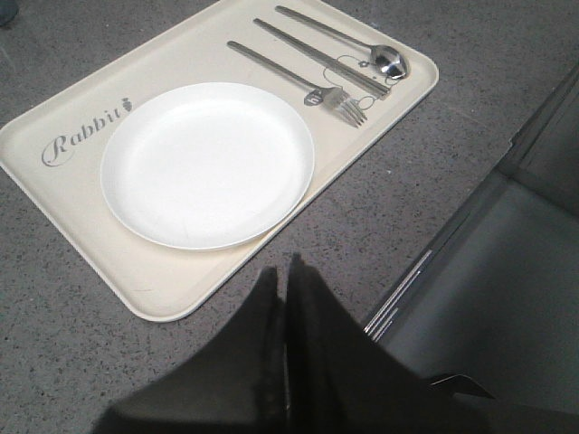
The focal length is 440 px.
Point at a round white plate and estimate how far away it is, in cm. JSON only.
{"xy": [208, 165], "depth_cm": 40.1}
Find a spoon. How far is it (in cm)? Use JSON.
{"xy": [389, 61], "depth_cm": 47.1}
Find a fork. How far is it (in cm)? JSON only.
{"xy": [335, 99], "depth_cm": 45.0}
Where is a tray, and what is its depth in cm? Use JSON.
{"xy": [52, 145], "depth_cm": 42.0}
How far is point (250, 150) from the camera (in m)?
0.409
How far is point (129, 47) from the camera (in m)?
0.502
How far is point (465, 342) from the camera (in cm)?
102.2
